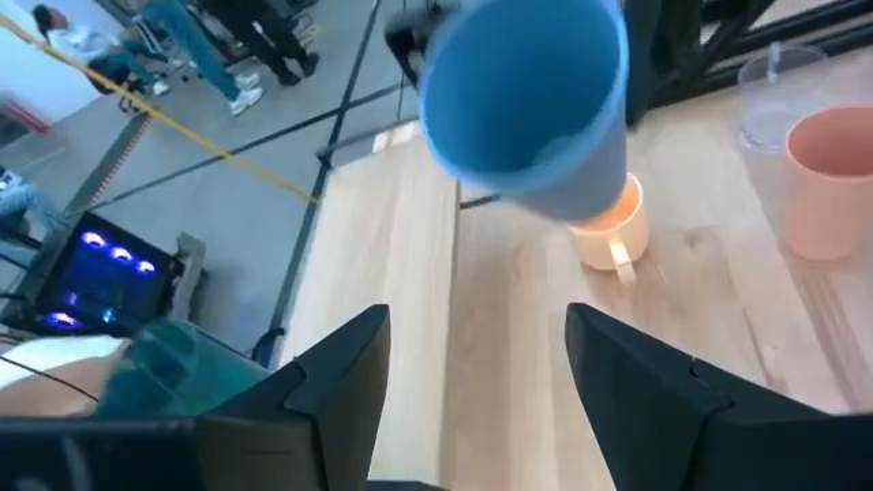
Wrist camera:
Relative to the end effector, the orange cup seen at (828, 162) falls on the right.
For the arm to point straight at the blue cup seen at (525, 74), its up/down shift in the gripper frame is 6.2 centimeters up.
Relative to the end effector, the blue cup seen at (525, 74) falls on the right.
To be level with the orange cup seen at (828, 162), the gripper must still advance 28.2 centimeters.
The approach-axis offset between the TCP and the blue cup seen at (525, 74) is 12.4 centimeters.
